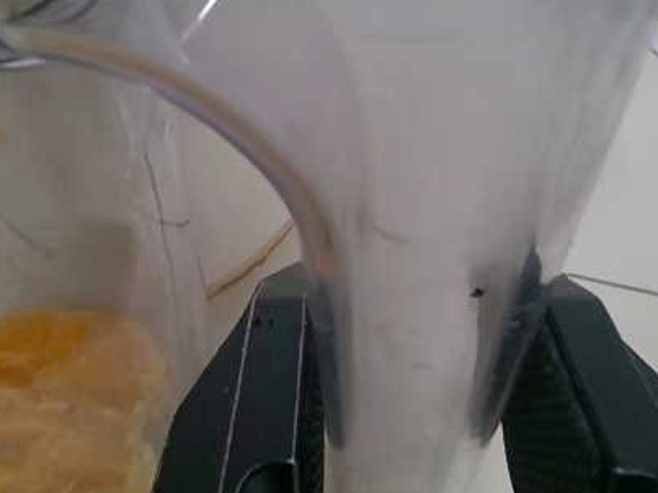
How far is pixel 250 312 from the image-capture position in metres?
0.074

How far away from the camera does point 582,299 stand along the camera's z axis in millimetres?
76

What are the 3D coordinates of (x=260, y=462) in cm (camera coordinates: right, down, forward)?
(-0.6, 2.0, 5.9)

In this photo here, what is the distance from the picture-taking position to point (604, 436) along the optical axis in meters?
0.062

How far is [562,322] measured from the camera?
0.237 ft

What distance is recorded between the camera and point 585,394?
6.6 cm

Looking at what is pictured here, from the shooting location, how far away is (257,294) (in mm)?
76

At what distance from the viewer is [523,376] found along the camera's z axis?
0.076 m

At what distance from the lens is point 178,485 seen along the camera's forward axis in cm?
5.8

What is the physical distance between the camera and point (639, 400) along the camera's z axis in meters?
0.066
